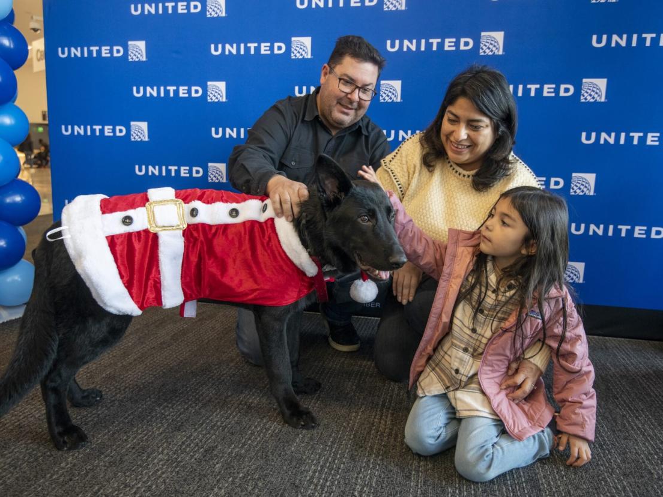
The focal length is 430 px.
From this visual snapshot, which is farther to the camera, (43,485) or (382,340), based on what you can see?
(382,340)

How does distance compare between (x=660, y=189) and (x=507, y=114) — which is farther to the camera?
(x=660, y=189)

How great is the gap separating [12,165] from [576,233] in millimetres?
3408

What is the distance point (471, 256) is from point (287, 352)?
770 millimetres

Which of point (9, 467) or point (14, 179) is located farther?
point (14, 179)

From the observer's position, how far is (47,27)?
3104 mm

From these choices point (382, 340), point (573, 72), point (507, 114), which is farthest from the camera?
point (573, 72)

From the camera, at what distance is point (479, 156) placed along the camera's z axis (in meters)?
1.82

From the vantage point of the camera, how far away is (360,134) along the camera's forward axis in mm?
2370

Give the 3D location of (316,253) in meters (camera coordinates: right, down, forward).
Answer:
(-0.05, 0.02, 1.50)

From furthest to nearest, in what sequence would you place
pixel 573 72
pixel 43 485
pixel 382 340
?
1. pixel 573 72
2. pixel 382 340
3. pixel 43 485

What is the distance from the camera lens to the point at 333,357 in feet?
7.50

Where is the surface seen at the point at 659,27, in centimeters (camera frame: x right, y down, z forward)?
(181, -122, 235)

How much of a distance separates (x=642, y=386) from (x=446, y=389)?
1.18 metres

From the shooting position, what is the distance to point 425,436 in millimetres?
1457

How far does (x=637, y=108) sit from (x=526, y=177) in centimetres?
121

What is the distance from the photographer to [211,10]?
2.82m

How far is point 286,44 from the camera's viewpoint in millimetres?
2756

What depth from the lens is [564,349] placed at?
147cm

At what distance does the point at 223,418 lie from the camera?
170 cm

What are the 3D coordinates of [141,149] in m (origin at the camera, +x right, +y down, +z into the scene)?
(-1.38, -0.72, 3.11)

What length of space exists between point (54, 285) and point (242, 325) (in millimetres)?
927

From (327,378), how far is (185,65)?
2.29 m
